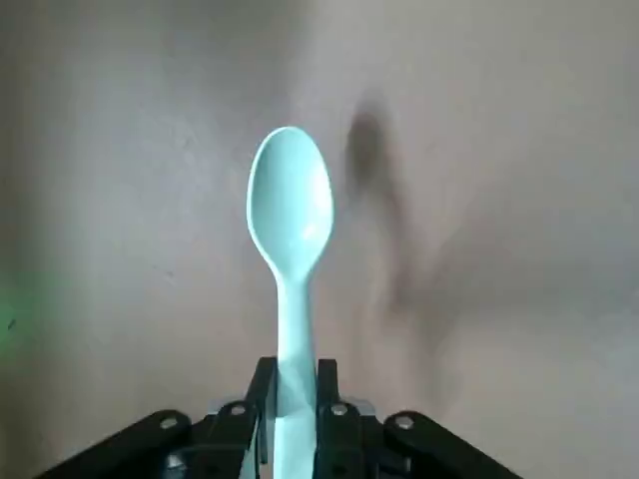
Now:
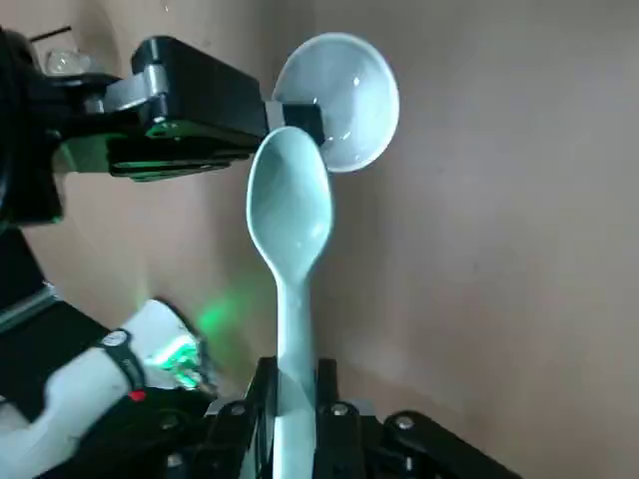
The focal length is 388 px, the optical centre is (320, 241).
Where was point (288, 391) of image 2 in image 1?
moved
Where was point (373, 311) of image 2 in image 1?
[98, 421]
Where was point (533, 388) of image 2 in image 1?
out of view
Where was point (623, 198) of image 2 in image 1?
[390, 376]
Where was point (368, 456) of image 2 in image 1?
on the gripper
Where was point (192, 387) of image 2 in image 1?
out of view
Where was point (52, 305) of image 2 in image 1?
out of view
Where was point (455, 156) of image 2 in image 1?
[186, 257]
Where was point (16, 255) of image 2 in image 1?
out of view
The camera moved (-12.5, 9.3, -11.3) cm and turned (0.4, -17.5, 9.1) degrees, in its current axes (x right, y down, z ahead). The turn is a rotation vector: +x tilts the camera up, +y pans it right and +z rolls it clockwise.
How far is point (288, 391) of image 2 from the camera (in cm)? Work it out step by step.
Same point in image 1: it moved, so can't triangulate
Depth by eye ~ 13.4 cm
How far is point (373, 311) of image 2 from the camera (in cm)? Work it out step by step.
Same point in image 1: (98, 421)
Lens distortion: small
With the camera's turn undone = (98, 421) rotated by (-0.4, 17.5, -9.1) degrees = (262, 426)
Parallax in y = 426 - 311 = 115 px
Pixels from centre = 426 - 241 = 185 px
Depth = (focal length * move down - pixels from centre * move ahead) / parallax = (388 * 9.3 - 185 * (-11.3)) / 115 = (3608.4 - (-2090.5)) / 115 = 5698.9 / 115 = 49.6 cm
